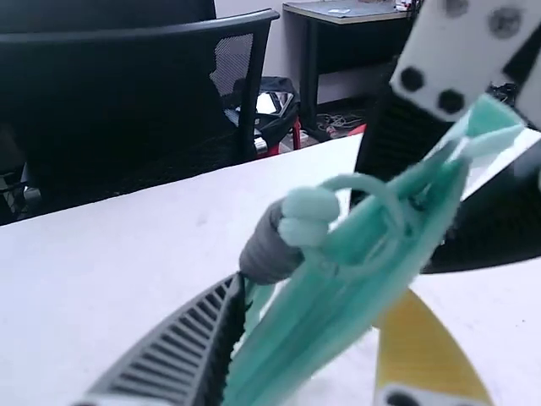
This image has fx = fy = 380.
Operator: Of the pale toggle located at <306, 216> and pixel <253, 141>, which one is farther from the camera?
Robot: Pixel <253, 141> is the more distant one.
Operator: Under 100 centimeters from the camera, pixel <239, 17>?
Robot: yes
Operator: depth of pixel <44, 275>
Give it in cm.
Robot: It's roughly 38.2 centimeters from the lens.
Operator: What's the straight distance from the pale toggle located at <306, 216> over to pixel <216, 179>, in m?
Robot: That's roughly 0.423 meters.
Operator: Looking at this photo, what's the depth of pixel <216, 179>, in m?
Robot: I'd estimate 0.514 meters.
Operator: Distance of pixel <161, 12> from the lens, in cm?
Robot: Pixel <161, 12> sits about 69.4 centimeters away.
